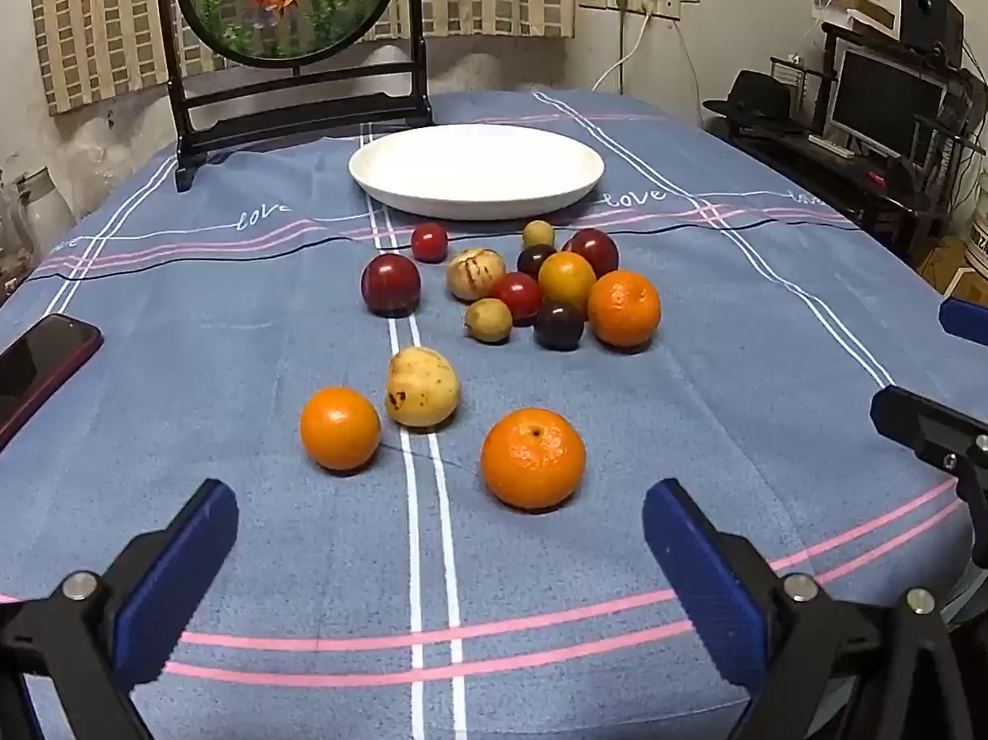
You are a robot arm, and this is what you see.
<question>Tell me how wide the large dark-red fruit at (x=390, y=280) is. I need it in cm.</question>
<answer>3.7 centimetres</answer>
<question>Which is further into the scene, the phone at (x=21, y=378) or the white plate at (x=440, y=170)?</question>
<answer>the white plate</answer>
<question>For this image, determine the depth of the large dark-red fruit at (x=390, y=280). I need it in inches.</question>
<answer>12.0 inches</answer>
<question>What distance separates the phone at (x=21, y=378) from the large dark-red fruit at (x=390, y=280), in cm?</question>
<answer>28.1 centimetres</answer>
